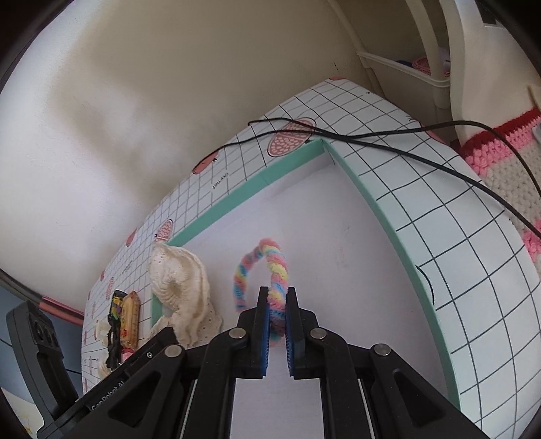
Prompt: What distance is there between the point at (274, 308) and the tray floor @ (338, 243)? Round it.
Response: About 0.07 m.

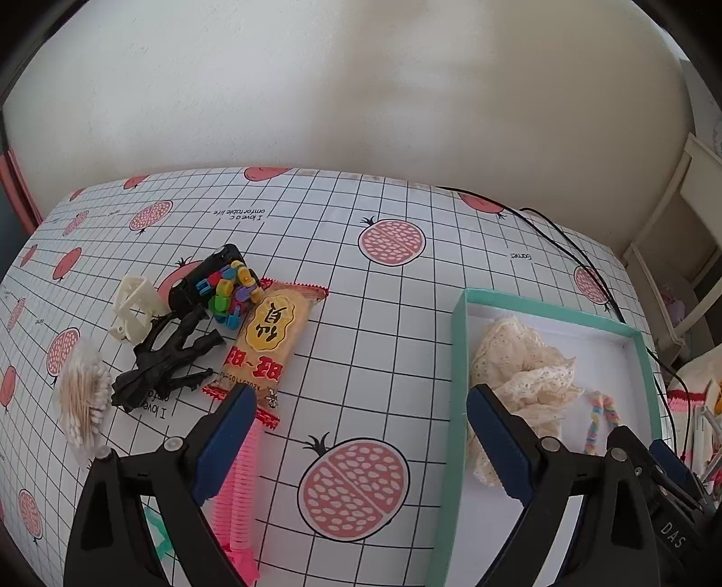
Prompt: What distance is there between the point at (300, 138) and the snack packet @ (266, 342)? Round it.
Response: About 0.35 m.

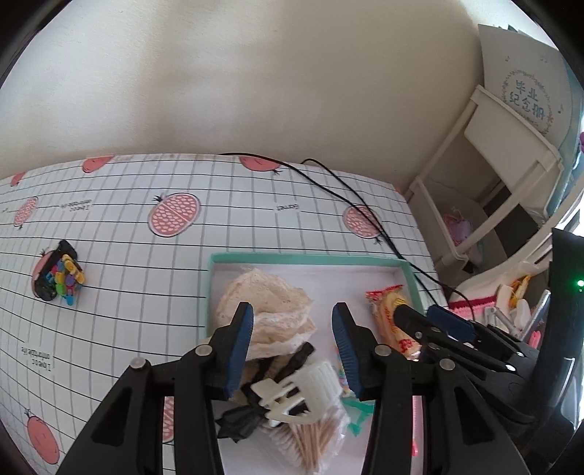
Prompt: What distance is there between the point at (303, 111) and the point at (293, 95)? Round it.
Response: About 0.03 m.

